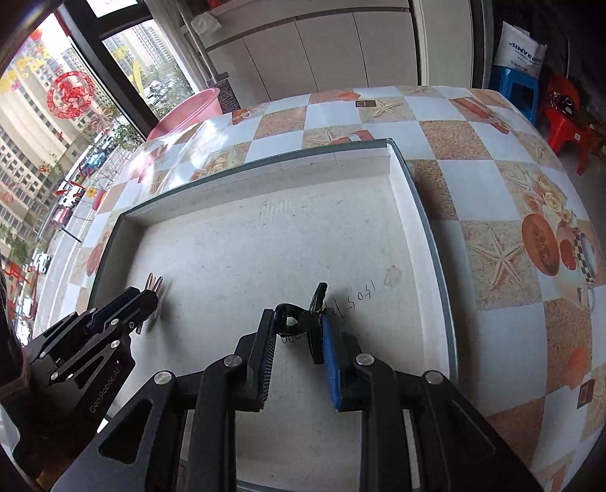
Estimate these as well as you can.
Find out if the spot at pixel (242, 308) is farther than 32 centimeters from the camera No
the depth at the spot at pixel (379, 295) (centimeters)? 12.9 centimeters
The spot at pixel (357, 289) further away than the spot at pixel (358, 372)? Yes
If I drew a straight line from the spot at pixel (379, 295) to the spot at pixel (357, 289), how long would it be (centimeters)? 1.4 centimeters
please estimate depth for the spot at pixel (361, 191)
[centimeters] 16.6 centimeters
